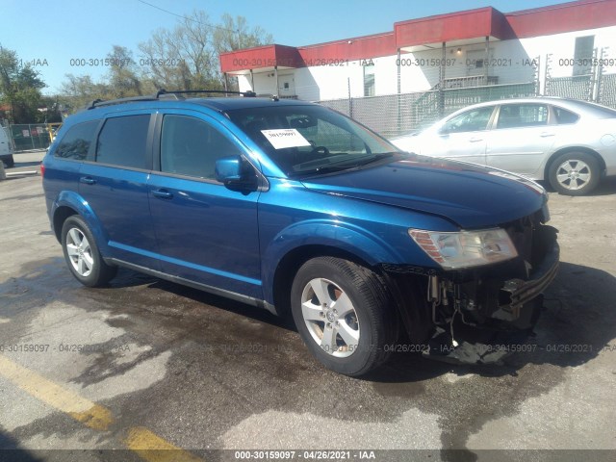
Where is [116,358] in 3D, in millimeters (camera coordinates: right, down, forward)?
(-1425, 951, 3570)

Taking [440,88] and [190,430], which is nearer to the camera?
[190,430]

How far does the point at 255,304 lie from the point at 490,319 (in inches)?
63.9

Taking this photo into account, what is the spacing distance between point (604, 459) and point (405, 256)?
1347 mm

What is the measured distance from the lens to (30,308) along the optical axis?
4715 millimetres

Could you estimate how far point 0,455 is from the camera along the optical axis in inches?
101

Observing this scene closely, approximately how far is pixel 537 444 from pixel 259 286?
6.36ft

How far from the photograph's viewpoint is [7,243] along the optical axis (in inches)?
295

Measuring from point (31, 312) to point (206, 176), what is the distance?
7.99ft

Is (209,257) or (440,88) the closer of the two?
(209,257)

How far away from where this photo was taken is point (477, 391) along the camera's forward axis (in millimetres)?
2889

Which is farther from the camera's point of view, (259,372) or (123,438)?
(259,372)

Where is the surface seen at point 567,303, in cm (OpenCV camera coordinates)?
(212, 59, 391)

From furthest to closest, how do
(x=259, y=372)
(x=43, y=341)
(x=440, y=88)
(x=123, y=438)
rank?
(x=440, y=88) > (x=43, y=341) > (x=259, y=372) > (x=123, y=438)

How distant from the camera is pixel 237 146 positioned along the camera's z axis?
11.4 feet

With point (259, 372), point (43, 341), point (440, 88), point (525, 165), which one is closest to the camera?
point (259, 372)

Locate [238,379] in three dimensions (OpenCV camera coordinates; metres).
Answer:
(-0.46, 0.99, 3.18)

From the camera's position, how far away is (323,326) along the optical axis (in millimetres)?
3213

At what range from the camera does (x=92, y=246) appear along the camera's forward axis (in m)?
4.81

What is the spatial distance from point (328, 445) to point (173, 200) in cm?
220

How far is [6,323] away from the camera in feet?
14.4

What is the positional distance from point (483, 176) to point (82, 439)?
3.02 m

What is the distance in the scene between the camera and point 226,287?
366 centimetres
